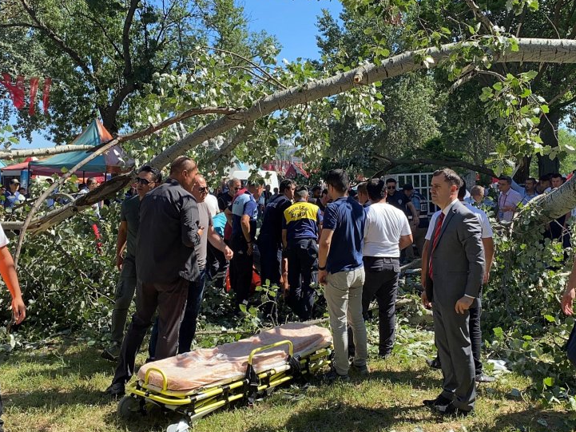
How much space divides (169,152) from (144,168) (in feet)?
0.90

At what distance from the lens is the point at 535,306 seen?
6.09 m

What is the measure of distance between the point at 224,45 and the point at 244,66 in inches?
662

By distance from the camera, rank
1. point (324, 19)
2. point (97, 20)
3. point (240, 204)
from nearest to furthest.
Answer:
point (240, 204) → point (97, 20) → point (324, 19)

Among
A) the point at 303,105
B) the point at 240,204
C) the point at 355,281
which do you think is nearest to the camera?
the point at 355,281

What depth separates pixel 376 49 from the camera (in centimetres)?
503

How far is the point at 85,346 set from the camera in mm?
6358

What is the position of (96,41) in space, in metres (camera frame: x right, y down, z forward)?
(-6.97, -6.35, 20.86)

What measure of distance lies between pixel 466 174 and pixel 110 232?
15.7 metres

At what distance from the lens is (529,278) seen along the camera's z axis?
19.7 ft

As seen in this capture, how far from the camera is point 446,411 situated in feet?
13.5

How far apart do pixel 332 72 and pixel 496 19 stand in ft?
41.1

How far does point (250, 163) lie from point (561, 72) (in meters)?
13.1

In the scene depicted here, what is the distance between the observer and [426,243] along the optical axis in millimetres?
4572

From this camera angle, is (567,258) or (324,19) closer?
(567,258)

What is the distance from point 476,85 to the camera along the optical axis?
16993mm

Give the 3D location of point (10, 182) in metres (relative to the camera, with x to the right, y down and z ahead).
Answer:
(-5.82, -0.71, 12.16)

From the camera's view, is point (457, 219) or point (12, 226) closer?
point (457, 219)

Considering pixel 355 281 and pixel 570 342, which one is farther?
pixel 355 281

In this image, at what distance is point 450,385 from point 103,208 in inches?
198

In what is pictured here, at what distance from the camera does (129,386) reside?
14.1ft

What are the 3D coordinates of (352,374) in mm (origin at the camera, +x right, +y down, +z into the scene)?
(601, 1464, 5134)

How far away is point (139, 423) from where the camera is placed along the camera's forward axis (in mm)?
4194
